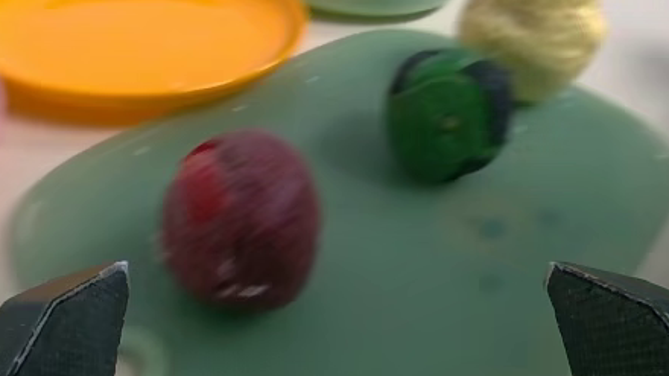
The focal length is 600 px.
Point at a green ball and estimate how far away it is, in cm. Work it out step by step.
Position in the image: (452, 102)
Endpoints: (449, 49), (449, 180)
Span in the image = 180 - 49 = 131 px
Actual span: about 5.5 cm
Depth = focal length * actual span / span in the image = 600 * 5.5 / 131 = 25.2 cm
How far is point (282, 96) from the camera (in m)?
0.32
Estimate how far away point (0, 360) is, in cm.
6.5
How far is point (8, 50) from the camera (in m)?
0.32
